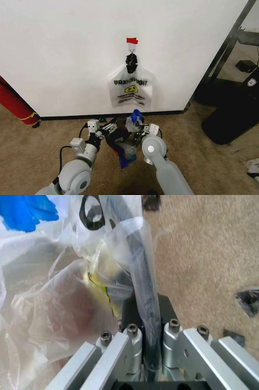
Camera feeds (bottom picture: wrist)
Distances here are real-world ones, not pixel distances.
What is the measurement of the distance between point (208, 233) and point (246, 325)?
0.593 ft

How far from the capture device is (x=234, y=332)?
0.28 m

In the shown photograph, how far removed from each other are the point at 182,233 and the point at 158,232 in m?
0.07

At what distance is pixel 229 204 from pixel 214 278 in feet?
0.48

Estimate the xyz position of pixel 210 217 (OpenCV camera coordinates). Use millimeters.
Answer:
(212, -146, 333)

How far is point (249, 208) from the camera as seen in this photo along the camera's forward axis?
307 millimetres

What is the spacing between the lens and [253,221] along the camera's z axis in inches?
11.86

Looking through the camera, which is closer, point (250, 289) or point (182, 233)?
point (250, 289)

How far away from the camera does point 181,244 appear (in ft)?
1.15

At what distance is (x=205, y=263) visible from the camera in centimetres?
32.5

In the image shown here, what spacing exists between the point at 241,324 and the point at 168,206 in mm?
282

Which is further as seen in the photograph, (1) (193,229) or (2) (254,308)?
(1) (193,229)

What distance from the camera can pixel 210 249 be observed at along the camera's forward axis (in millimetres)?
325

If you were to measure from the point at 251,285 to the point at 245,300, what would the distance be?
0.03 metres

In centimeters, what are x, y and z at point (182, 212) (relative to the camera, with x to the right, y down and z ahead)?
(15.1, -16.4, 35.5)

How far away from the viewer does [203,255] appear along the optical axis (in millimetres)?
329

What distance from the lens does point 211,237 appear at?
0.33 metres

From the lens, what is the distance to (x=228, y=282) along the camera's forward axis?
30.3 cm

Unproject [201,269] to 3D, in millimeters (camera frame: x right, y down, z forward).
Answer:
(186, -45, 326)

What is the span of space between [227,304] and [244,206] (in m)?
0.18
